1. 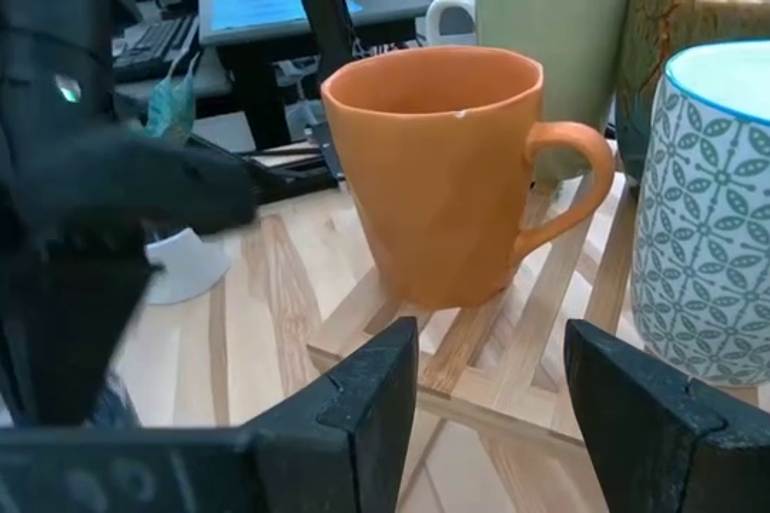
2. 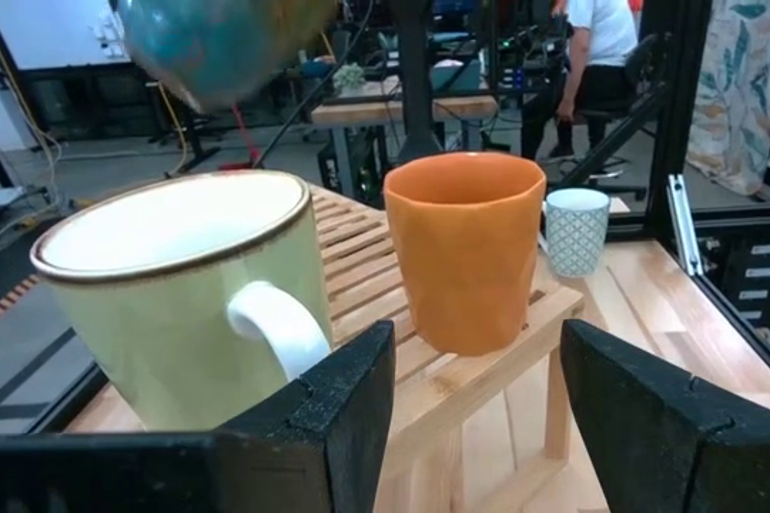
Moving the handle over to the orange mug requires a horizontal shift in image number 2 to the right.
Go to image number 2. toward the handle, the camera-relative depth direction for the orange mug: closer
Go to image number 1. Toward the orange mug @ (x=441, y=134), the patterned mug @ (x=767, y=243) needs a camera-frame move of 95 mm to the left, 39 mm up and 29 mm forward.
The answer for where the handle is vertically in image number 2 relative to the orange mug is down.
